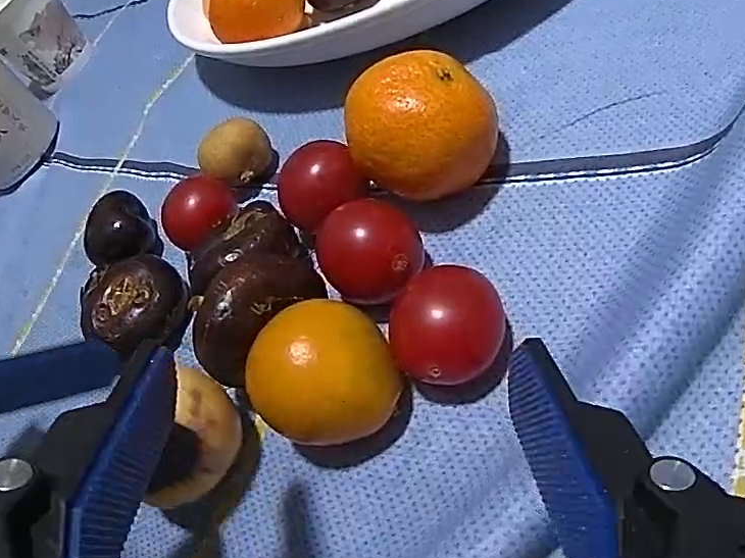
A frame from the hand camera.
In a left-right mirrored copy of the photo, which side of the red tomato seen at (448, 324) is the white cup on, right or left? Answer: Right
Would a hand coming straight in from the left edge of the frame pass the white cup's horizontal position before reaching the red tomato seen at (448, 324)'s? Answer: Yes
